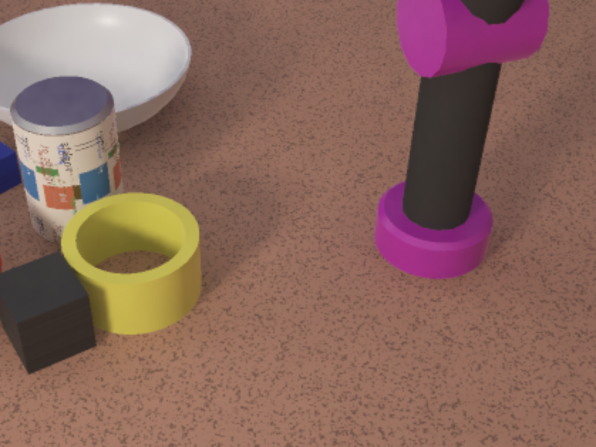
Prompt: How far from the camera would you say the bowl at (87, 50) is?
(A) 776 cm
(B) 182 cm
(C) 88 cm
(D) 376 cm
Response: C

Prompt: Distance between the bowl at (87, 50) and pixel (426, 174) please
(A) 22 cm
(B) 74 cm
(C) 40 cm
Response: C

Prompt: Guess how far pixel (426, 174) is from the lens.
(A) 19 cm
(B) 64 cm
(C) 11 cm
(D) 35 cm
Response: B

